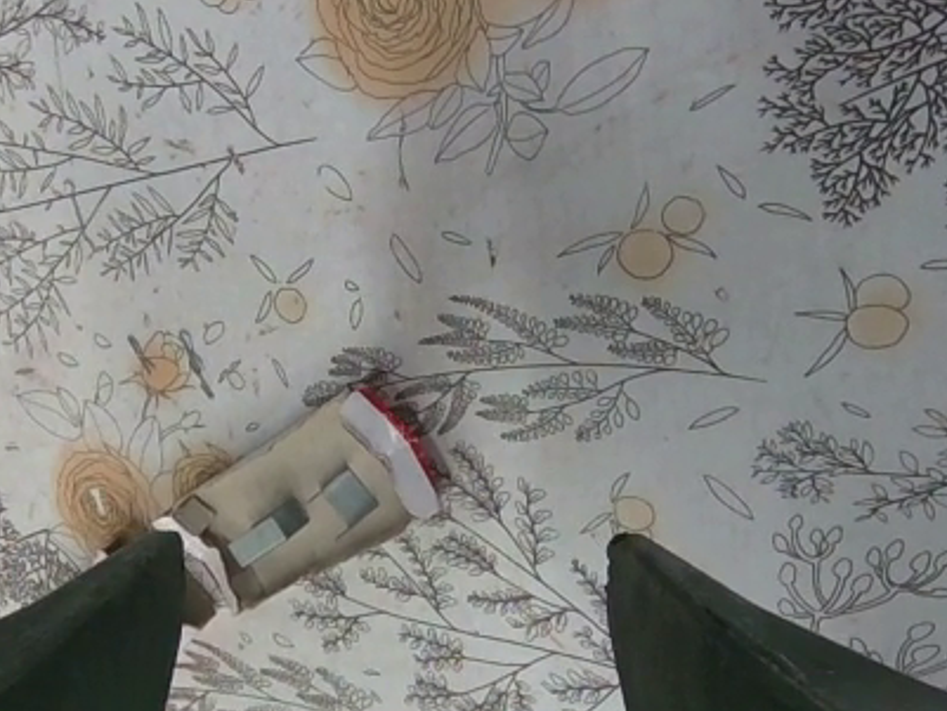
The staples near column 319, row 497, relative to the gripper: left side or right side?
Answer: left
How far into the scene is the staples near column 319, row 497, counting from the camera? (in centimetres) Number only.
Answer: 24.5
